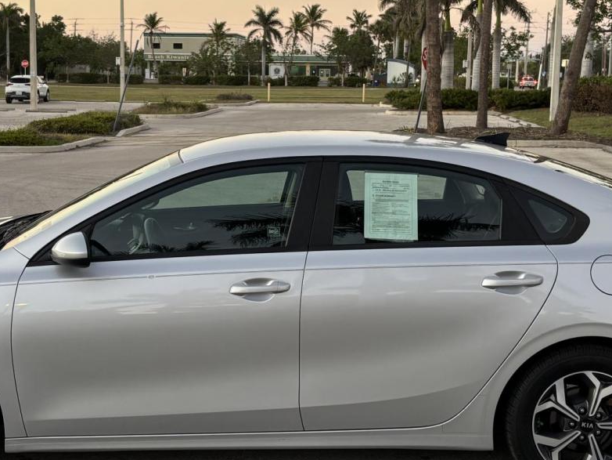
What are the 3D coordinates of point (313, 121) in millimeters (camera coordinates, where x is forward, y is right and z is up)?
(34584, 290, 4321)

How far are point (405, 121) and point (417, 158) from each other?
3200 centimetres

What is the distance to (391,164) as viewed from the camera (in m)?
3.90

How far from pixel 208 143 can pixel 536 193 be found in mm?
1662

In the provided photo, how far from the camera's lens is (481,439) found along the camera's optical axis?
387 centimetres

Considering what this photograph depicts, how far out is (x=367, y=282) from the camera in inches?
145

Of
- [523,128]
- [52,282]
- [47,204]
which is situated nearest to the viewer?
[52,282]

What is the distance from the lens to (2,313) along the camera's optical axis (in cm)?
363

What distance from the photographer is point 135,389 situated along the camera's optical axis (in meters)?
3.73

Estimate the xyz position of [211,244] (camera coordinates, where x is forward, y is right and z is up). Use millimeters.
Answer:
(3823, -412, -60)

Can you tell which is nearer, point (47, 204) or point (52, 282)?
point (52, 282)

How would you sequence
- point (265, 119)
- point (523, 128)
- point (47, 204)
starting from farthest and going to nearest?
point (265, 119) → point (523, 128) → point (47, 204)

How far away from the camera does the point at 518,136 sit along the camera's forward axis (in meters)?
25.2

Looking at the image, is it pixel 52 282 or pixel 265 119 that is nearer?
pixel 52 282

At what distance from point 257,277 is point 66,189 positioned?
1073cm

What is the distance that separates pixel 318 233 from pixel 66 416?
132 cm

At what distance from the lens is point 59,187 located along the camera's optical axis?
45.8 ft

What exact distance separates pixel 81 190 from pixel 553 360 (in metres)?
11.0

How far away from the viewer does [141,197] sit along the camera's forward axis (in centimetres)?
380

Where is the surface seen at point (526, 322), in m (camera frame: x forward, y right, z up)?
(3.72, 0.91, -0.38)

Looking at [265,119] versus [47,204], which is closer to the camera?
[47,204]

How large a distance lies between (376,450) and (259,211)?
1.34 metres

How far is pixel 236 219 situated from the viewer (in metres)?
3.95
